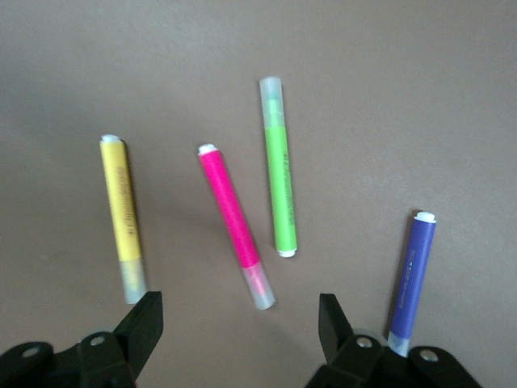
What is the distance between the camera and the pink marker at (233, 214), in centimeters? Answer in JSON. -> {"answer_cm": 23.3}
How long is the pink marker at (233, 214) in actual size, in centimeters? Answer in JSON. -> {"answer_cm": 13.6}
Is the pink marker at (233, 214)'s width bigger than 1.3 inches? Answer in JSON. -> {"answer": false}
